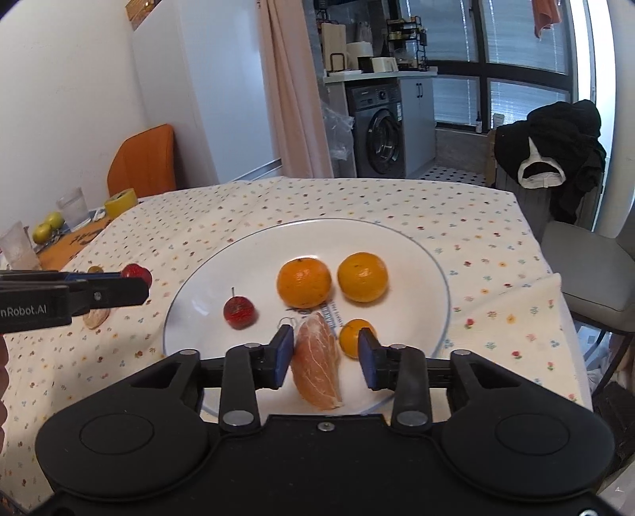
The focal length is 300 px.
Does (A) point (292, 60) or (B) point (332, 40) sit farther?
(B) point (332, 40)

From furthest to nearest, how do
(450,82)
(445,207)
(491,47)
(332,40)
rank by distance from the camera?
(450,82), (491,47), (332,40), (445,207)

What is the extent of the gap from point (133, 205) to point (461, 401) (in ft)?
2.19

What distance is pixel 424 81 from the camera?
6.438ft

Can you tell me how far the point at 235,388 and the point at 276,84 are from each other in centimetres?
124.2

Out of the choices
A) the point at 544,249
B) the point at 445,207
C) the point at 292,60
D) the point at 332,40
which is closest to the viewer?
the point at 445,207

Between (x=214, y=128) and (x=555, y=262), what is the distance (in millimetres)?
1187

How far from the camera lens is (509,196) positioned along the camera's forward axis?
0.36m

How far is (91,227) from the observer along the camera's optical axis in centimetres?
54.7

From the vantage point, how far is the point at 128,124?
1.06m

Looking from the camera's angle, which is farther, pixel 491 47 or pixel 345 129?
pixel 491 47

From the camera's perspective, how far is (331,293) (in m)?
0.24

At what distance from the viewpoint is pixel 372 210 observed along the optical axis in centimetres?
36.6

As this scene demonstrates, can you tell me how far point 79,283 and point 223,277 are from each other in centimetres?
14.0

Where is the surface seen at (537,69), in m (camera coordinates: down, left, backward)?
(-1.517, -1.652, -1.488)

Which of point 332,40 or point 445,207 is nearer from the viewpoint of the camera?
point 445,207

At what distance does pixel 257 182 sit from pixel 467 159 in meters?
2.37

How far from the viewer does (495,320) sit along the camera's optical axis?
188mm

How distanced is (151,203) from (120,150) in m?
0.88

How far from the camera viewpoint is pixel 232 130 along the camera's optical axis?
38.93 inches

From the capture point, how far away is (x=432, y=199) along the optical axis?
37.6cm

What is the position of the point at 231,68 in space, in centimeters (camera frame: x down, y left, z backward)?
(-72.1, 35.1, -88.8)

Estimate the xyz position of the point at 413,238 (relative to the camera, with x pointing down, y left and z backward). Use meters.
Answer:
(-0.025, -0.090, -0.299)
